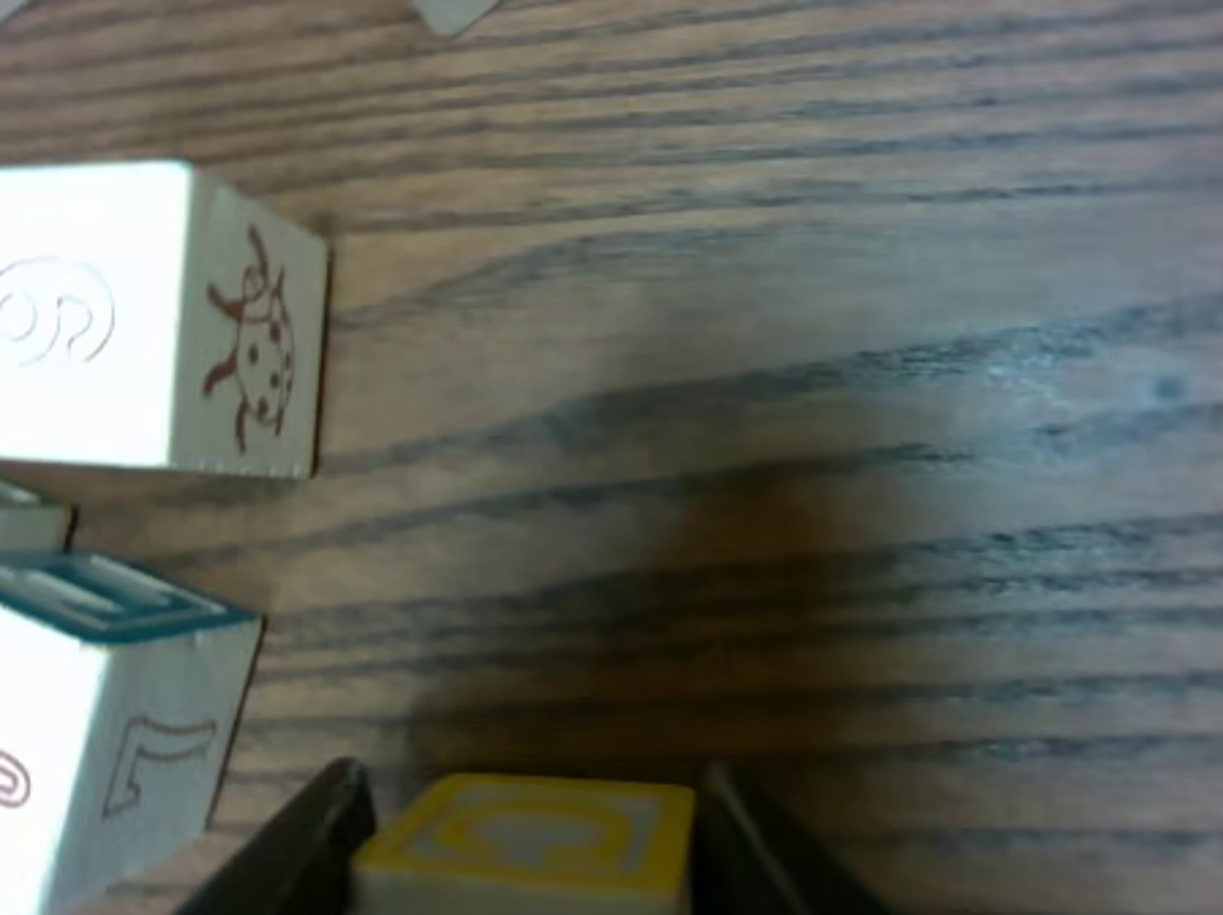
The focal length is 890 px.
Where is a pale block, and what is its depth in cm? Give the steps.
Location: (140, 284)
Endpoints: (129, 467), (150, 162)
Size in the image = sqrt((150 - 129)**2 + (467 - 162)**2) = 306 px
Physical size ~ 3.0 cm
Distance from the camera = focal length * physical size / size in the image = 890 * 3.0 / 306 = 8.7 cm
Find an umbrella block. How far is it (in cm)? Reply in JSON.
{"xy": [42, 720], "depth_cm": 8.8}
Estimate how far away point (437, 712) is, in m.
0.108
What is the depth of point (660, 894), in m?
0.073
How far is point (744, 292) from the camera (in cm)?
10.0
